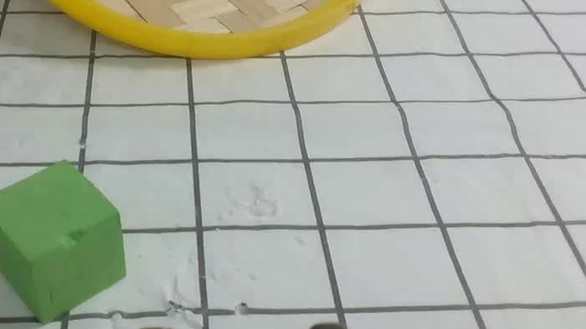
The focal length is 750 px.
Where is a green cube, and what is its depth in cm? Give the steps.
Pixel: (51, 220)
Endpoints: (22, 180), (91, 296)
Apparent size = √((91 − 22)² + (296 − 180)²) = 135 px
Physical size ≈ 4.6 cm
Depth = focal length × physical size ÷ apparent size = 750 × 4.6 ÷ 135 = 25.6 cm
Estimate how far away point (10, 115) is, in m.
0.337
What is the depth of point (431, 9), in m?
0.415
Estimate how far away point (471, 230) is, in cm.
29.3
